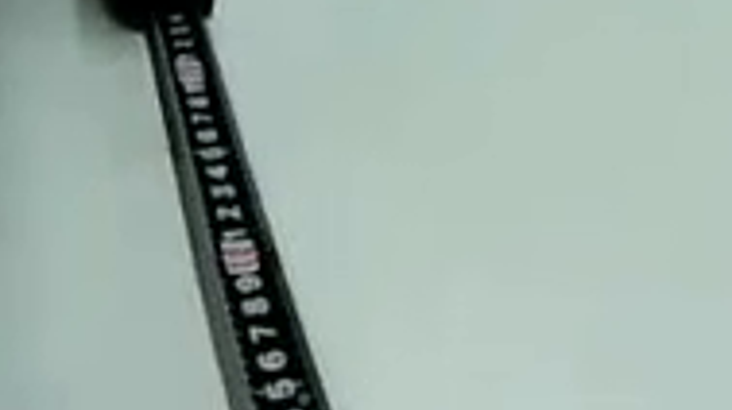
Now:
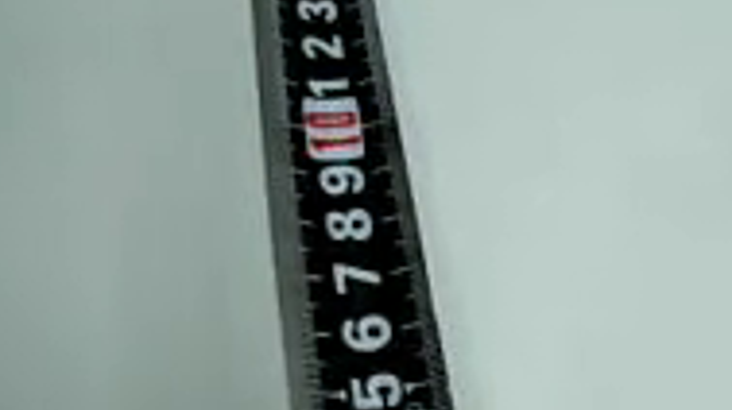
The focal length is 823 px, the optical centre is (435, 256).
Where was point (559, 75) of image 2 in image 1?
[374, 200]
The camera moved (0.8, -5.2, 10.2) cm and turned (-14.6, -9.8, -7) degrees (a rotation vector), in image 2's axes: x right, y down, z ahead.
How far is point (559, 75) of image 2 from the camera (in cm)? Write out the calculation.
In image 1: (374, 200)
Lens distortion: small
Without the rotation = (374, 200) rotated by (14.6, 9.8, 7) degrees = (537, -18)
Shift in y = -18 - 75 = -93 px
Pixels from centre = -18 - 256 = -274 px
Depth = (focal length * move down - pixels from centre * move ahead) / shift = (823 * (-5.2) - (-274) * 10.2) / (-93) = (-4279.6 - (-2794.8)) / (-93) = -1484.8 / (-93) = 16.0 cm
